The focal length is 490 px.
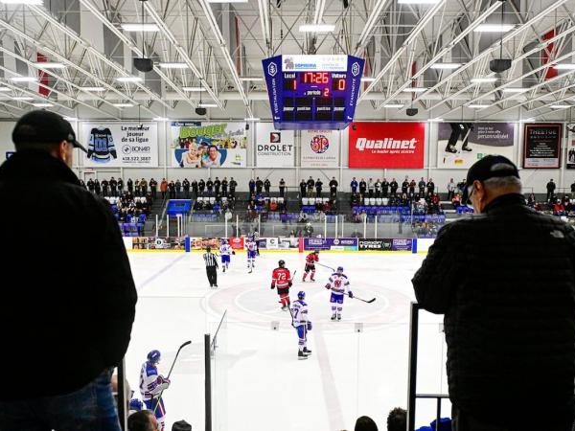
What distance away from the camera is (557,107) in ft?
90.2

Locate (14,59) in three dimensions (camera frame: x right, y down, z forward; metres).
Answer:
(-10.99, -6.27, 19.41)

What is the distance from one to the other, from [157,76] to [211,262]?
14.0 metres

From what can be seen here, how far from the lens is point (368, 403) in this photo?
6753 millimetres

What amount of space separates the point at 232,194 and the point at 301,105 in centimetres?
1643

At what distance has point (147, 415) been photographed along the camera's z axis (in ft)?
10.9

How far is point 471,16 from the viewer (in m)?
13.4

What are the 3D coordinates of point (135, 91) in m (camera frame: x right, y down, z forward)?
(-8.25, -6.73, 26.35)

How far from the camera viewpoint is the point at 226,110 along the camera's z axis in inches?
1248

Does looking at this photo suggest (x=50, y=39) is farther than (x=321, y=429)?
Yes

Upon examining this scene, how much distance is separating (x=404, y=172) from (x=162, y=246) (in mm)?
17060

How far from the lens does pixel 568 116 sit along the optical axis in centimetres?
3201

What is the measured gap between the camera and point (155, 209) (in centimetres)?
2899

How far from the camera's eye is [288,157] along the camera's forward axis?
3160cm

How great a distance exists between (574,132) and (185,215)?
2516cm

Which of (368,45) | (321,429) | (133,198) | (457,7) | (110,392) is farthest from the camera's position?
(133,198)

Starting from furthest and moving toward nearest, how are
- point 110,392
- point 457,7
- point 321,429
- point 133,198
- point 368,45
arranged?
point 133,198
point 368,45
point 457,7
point 321,429
point 110,392

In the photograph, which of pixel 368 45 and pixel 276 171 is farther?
pixel 276 171

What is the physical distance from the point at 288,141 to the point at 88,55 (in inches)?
599

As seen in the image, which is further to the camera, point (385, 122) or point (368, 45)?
point (385, 122)

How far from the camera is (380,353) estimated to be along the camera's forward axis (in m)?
7.36

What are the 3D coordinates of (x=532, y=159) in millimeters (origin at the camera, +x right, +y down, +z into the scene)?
(15635, -3582, 31838)

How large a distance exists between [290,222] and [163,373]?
15.9m
